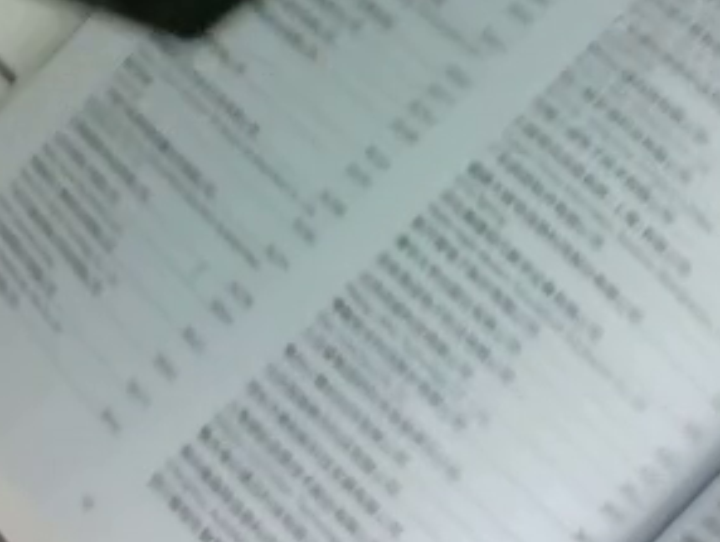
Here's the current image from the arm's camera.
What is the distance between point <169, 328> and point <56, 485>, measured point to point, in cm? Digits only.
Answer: 4.4
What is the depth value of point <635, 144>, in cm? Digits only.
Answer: 33.8
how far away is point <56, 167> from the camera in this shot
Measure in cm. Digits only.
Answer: 37.7
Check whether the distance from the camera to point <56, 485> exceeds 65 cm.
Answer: no
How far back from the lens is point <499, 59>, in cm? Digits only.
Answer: 35.2
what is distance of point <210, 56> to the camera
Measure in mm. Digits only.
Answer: 372
